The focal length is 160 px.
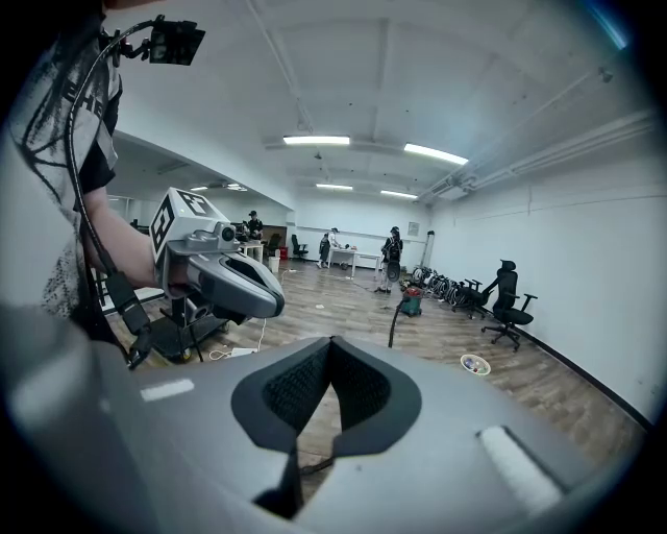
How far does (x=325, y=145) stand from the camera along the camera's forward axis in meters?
3.326

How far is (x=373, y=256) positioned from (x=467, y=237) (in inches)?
105.91

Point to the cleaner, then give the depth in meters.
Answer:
(411, 302), 2.374 meters

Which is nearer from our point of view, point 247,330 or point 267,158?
point 247,330

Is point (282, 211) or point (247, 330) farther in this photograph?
point (282, 211)

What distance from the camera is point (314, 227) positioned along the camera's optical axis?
20.984ft

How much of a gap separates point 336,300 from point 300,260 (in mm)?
4047

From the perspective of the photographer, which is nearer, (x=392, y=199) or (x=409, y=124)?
(x=409, y=124)

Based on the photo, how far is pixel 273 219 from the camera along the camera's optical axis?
19.526 ft

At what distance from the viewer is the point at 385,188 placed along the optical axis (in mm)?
5060

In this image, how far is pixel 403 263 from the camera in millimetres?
6138

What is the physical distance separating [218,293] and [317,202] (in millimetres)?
6538

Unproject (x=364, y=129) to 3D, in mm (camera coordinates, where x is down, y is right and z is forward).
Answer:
(-2895, 680, 2814)

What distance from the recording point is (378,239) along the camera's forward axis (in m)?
6.133

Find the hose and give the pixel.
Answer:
(394, 325)

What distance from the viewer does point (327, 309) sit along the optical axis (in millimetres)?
2378

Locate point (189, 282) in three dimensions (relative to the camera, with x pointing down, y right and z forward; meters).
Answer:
(0.020, -0.149, 0.130)

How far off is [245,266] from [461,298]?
4.015 m

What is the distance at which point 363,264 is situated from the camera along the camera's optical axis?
6410 mm
